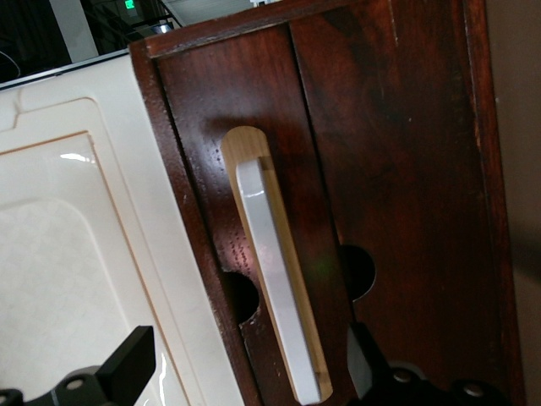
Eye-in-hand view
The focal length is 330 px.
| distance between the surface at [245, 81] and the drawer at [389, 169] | 103 mm |
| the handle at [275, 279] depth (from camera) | 187 mm |
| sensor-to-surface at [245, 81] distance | 193 mm |
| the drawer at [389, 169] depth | 205 mm |
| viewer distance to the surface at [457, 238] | 215 mm |
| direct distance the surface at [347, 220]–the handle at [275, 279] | 62 mm |
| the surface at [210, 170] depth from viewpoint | 206 mm |
